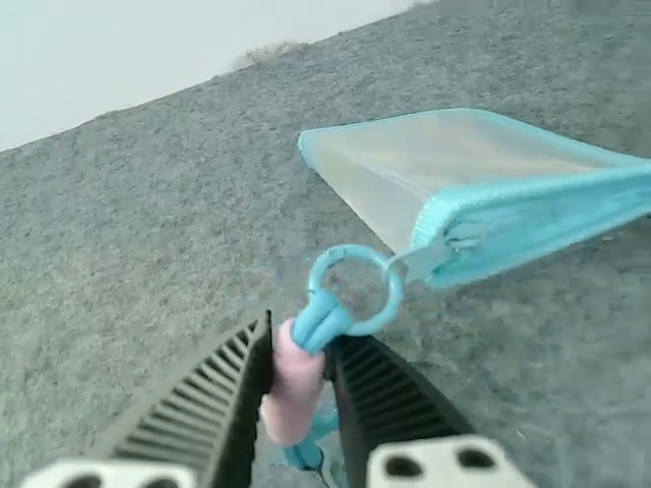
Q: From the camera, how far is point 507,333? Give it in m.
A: 0.222 m
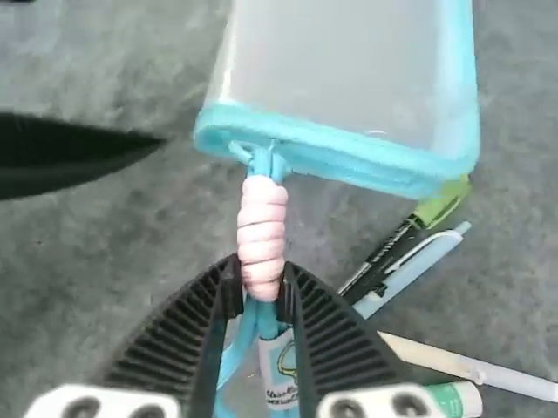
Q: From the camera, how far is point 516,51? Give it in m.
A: 0.257 m
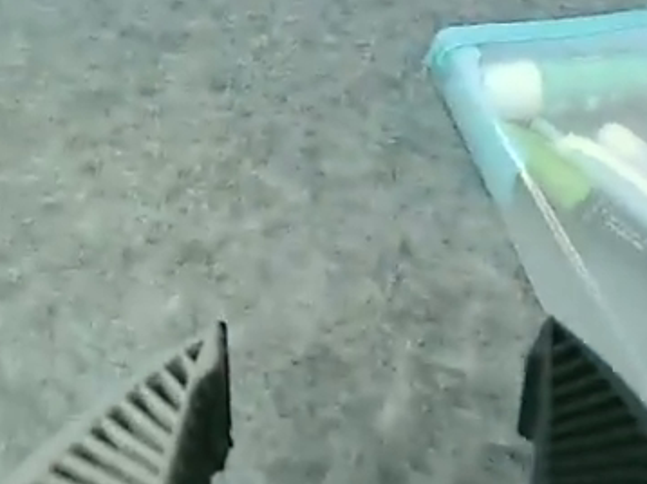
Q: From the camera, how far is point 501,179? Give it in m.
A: 0.268 m
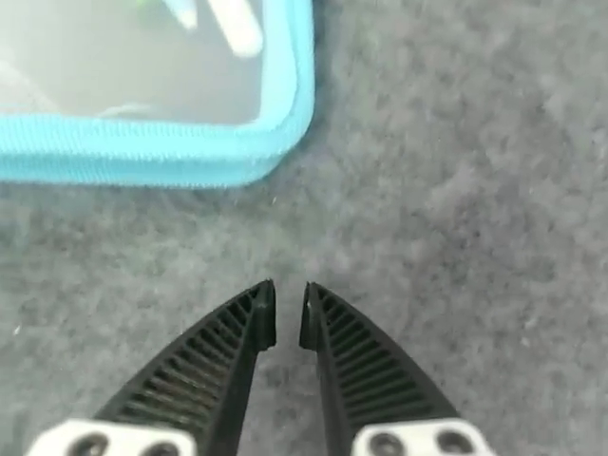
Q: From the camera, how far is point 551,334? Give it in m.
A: 0.151 m
